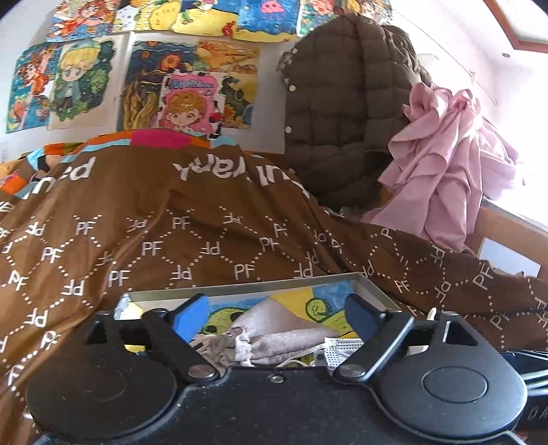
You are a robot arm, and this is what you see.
Q: How far does the camera sit from the face mask near (342, 349)? (Unit: millimetres)
A: around 191 millimeters
Q: Depth of the spot at pixel (451, 281) from the viewer? (Unit: millimetres)
A: around 314 millimeters
Q: If I drew a straight line from the face mask near (342, 349) to the shallow metal box near (239, 287), how long would it be? (Unit: millimetres)
A: around 191 millimeters
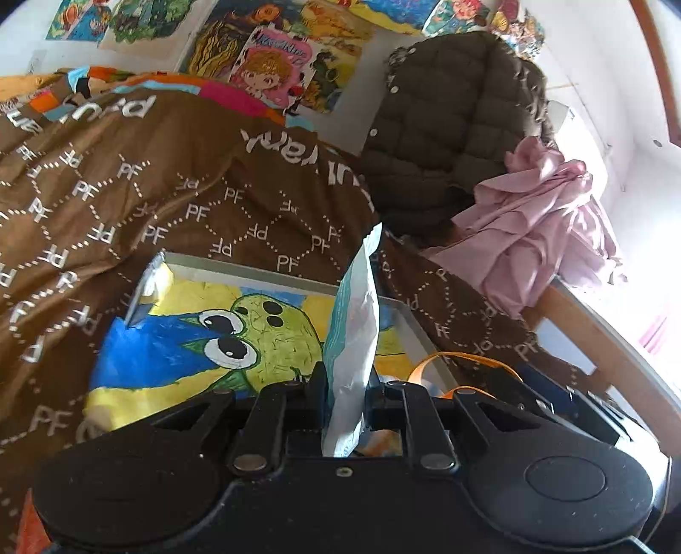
Q: How far does the camera sit from the tray near (409, 315)? (Unit: millimetres)
A: around 463 millimeters
Q: Depth of the white-and-teal pouch near (356, 315) from the viewer? (Unit: millimetres)
A: around 116 millimeters
Q: If I drew a straight line from the tray near (409, 315) to the dark jacket near (447, 111), how long would it be? (Unit: millimetres)
A: around 547 millimeters
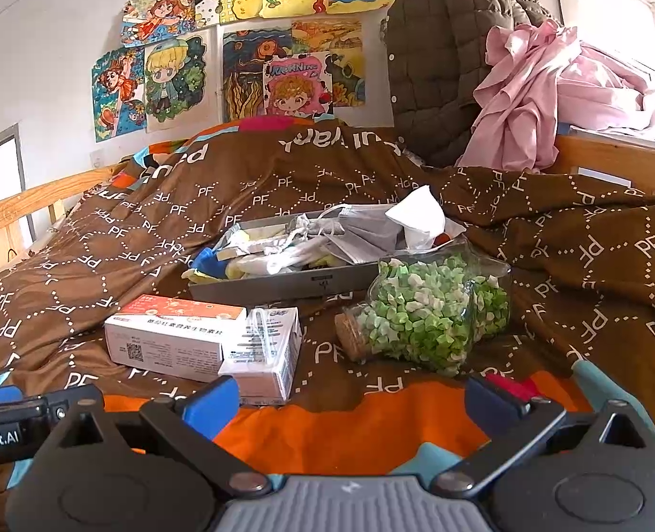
Q: How far does the camera sit from the grey face mask near (357, 239)? (Unit: millimetres)
A: around 432 millimeters
Q: Depth of the spot at pixel (386, 110) from the viewer? (Unit: millimetres)
A: around 1247 millimeters
Q: If I drew a straight line from the spot at pixel (163, 393) to the spot at pixel (236, 46), how long would it be? (Unit: millimetres)
A: around 1285 millimeters
